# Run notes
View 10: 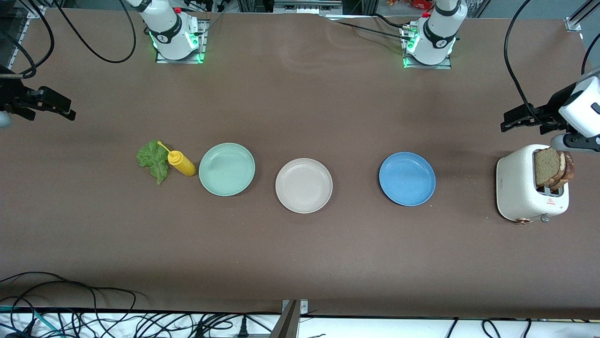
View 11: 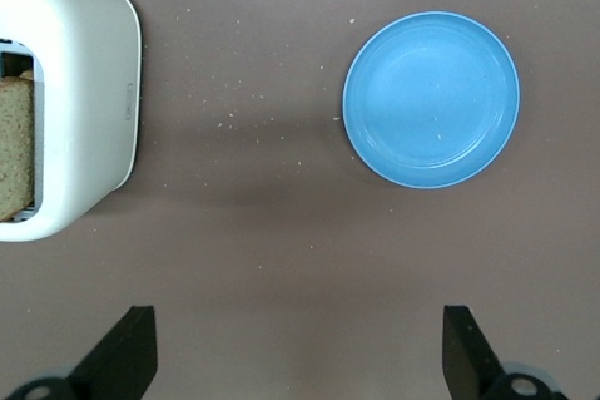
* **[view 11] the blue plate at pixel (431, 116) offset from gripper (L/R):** right 12 centimeters
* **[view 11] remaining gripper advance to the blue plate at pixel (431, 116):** 40 centimeters
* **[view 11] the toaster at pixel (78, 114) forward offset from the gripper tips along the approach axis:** 24 centimeters
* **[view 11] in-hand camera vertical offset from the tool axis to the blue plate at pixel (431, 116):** up 4 centimeters
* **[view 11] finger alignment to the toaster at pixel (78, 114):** left 20 centimeters, up 6 centimeters
